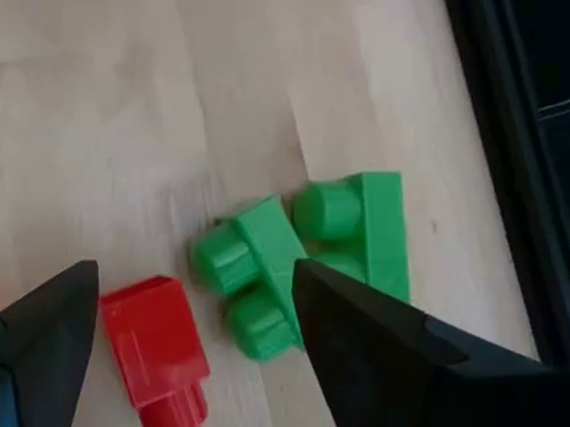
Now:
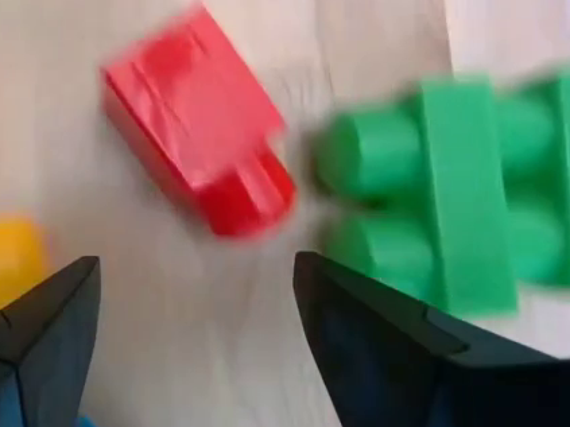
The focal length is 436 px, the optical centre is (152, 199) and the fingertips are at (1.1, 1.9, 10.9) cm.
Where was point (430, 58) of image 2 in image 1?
[291, 163]
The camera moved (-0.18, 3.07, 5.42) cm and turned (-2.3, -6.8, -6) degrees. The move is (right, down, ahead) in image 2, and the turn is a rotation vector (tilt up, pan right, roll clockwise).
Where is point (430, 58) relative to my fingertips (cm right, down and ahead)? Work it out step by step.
Match in image 1: (291, 163)
Lens distortion: small
With the camera's turn undone = (291, 163) rotated by (2.3, 6.8, 6) degrees = (355, 162)
Shift in y = 162 − 58 = 104 px
Pixels from centre = 162 − 199 = -37 px
Depth = (focal length × move down − pixels from centre × move ahead) ÷ shift = (436 × 3.07 − (-37) × 5.42) ÷ 104 = (1338.52 − (-200.54)) ÷ 104 = 1539.06 ÷ 104 = 14.8 cm
Right of the camera ≈ 9.6 cm
Down from the camera ≈ -4.8 cm
Offset = (right, down, depth) − fingertips = (9.6, -4.8, 14.8) − (1.1, 1.9, 10.9) = (8.5, -6.7, 3.9) cm
Would the fingertips close on that exact spot? no
